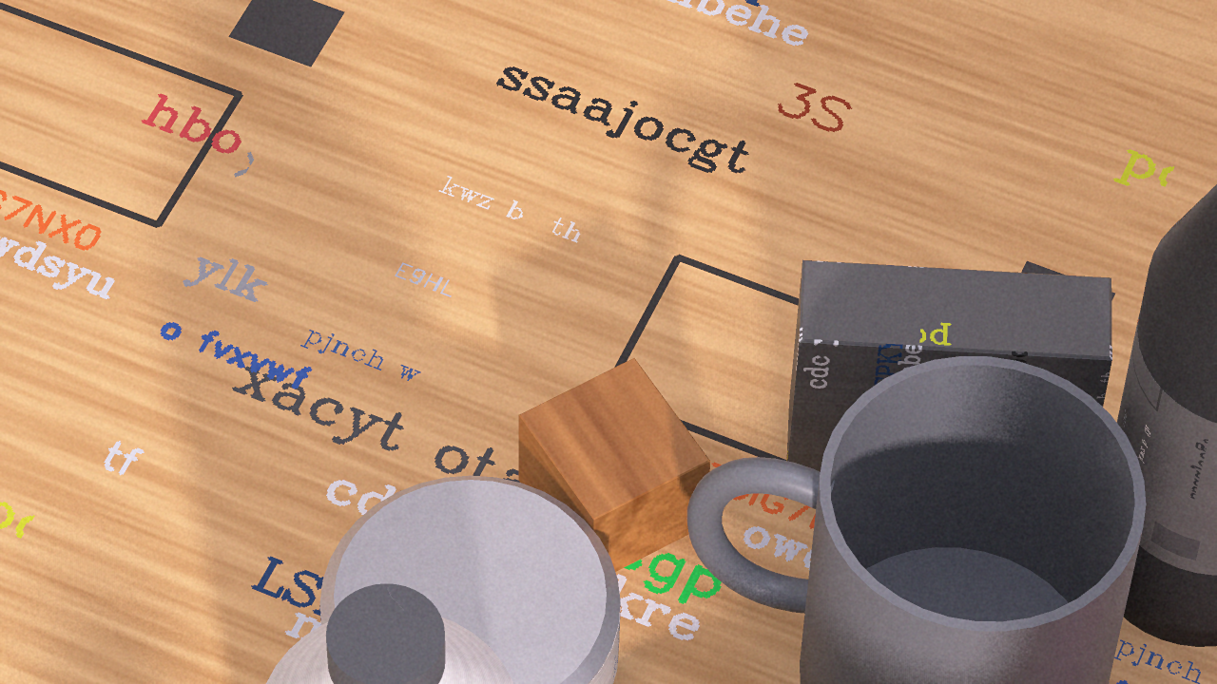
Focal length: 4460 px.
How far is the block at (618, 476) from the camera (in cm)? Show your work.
Actual span ≈ 5.5 cm
Edge pixels: (559, 395), (668, 544)
Apparent span = √((668 − 559)² + (544 − 395)²) = 185 px
Depth = focal length × actual span ÷ apparent span = 4460 × 5.5 ÷ 185 = 132.6 cm
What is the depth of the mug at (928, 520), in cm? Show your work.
Actual span ≈ 13.1 cm
Edge pixels: (686, 520), (1143, 520)
Apparent span = 1143 − 686 = 457 px
Depth = focal length × actual span ÷ apparent span = 4460 × 13.1 ÷ 457 = 127.8 cm
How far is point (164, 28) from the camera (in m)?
1.42
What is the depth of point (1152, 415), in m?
1.22
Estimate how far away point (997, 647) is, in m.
1.19
